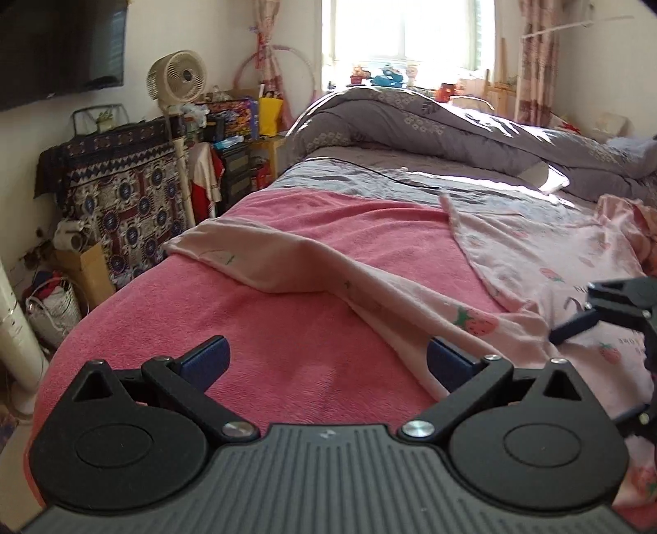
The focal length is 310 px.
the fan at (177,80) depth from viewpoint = 99.7 cm
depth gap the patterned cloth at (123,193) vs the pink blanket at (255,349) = 82.8 cm
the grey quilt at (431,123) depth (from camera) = 92.0 cm
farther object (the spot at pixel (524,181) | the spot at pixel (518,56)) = the spot at pixel (518,56)
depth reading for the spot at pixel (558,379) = 7.2 cm
